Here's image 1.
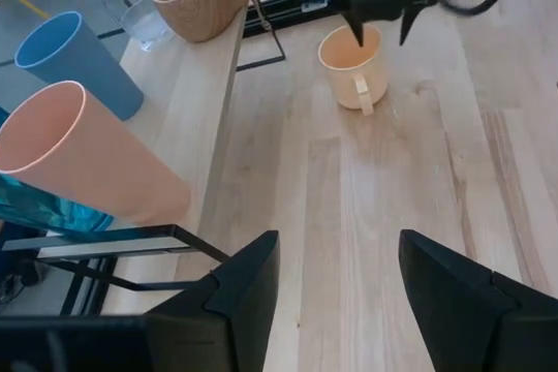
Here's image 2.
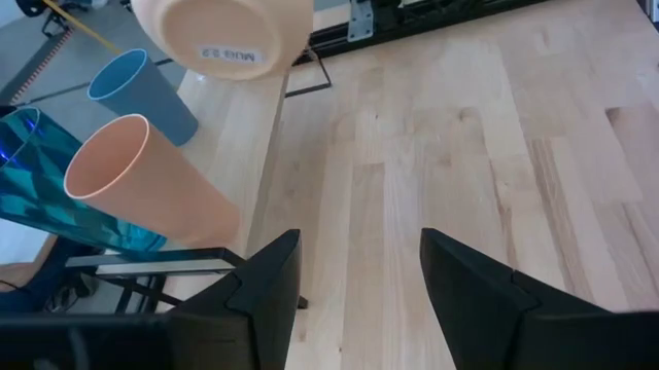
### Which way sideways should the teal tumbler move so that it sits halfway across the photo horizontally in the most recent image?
right

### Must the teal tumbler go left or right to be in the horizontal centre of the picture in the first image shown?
right

